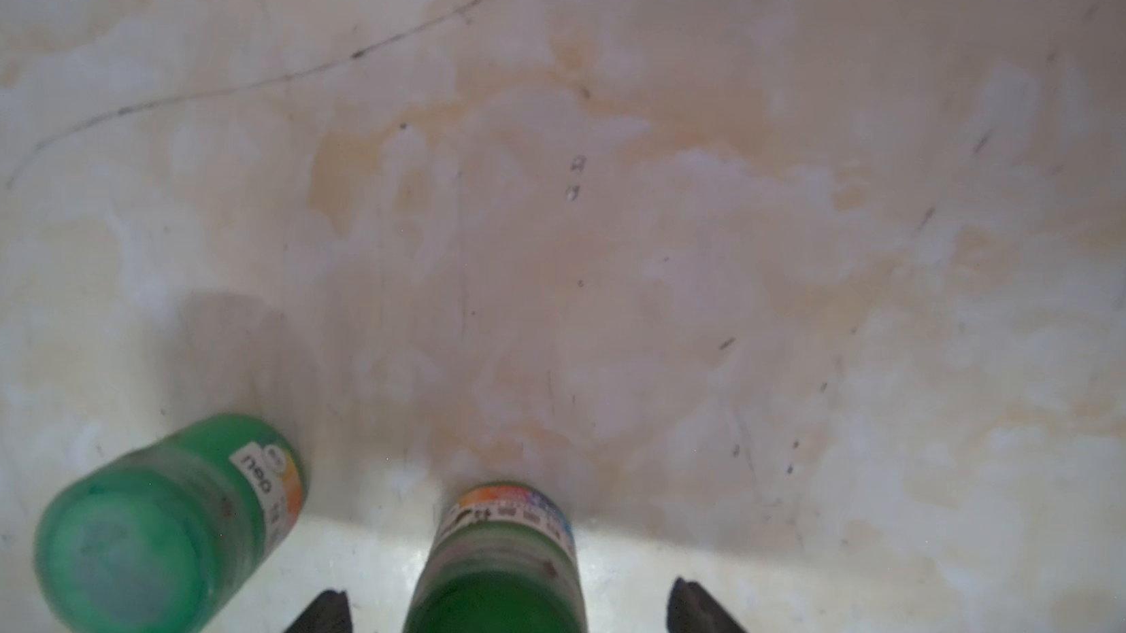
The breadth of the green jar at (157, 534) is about 3.0 cm.
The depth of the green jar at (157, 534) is 7.7 cm.
